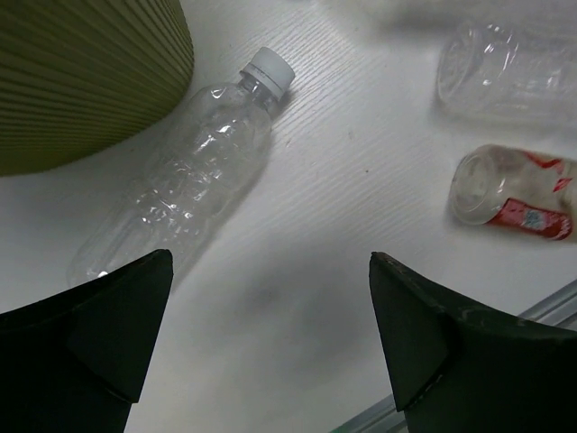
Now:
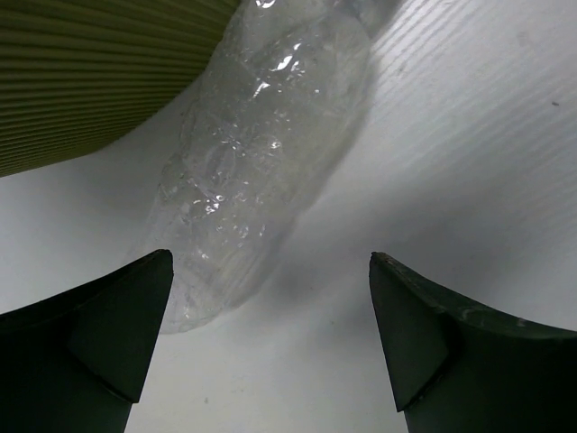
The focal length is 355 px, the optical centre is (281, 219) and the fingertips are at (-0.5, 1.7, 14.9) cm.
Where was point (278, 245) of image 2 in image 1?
[199, 251]
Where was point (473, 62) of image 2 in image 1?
[326, 144]
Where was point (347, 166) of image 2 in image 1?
[252, 197]
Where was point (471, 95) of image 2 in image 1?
[326, 161]
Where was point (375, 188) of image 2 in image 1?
[271, 212]
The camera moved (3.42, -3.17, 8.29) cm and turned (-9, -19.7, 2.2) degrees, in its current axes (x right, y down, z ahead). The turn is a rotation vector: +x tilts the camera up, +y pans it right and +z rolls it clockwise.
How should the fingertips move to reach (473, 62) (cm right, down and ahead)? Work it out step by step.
Same point in image 1: (326, 144)
Lens distortion: small, but the point shifts too little to triangulate reliably
Depth by eye ≈ 15.2 cm
Right of the camera = (x - centre x) · depth / focal length = (473 - 281) · 15.2 / 355 = 8.2 cm
Down from the camera = (y - centre y) · depth / focal length = (62 - 219) · 15.2 / 355 = -6.7 cm
Offset = (right, down, depth) - fingertips = (8.2, -6.7, 15.2) - (-0.5, 1.7, 14.9) = (8.7, -8.4, 0.3) cm
Between the fingers? no
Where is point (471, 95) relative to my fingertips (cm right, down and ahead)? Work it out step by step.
Same point in image 1: (326, 161)
Lens distortion: small, but the point shifts too little to triangulate reliably
Depth by eye ≈ 15.6 cm
Right of the camera ≈ 8.5 cm
Down from the camera ≈ -5.6 cm
Offset = (right, down, depth) - fingertips = (8.5, -5.6, 15.6) - (-0.5, 1.7, 14.9) = (9.0, -7.3, 0.7) cm
Between the fingers? no
